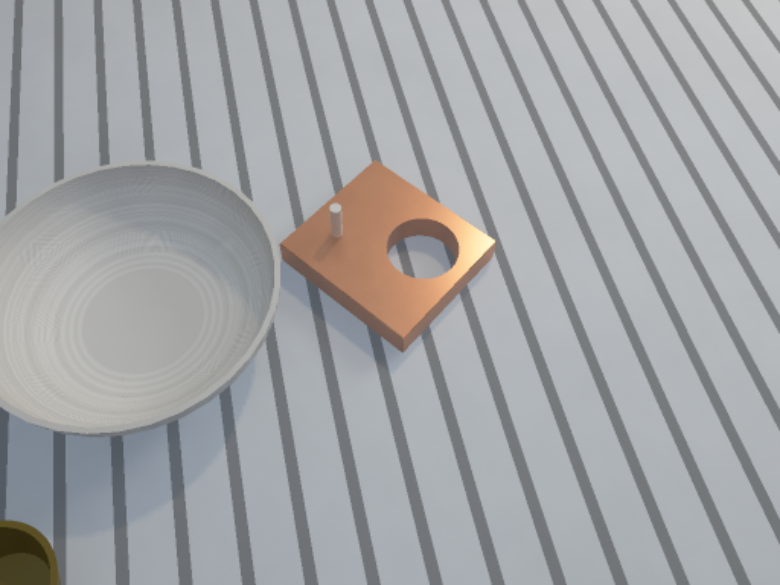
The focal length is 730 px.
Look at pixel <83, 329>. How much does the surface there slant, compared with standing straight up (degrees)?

88°

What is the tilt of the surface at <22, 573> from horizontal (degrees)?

0°

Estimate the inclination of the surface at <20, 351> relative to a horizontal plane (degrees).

39°

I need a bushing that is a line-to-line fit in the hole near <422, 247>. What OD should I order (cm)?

4.1 centimetres

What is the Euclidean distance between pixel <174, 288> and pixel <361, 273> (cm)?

10.6 centimetres

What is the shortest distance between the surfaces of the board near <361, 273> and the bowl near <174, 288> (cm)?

1.3 centimetres

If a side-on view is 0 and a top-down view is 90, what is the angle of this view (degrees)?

59°

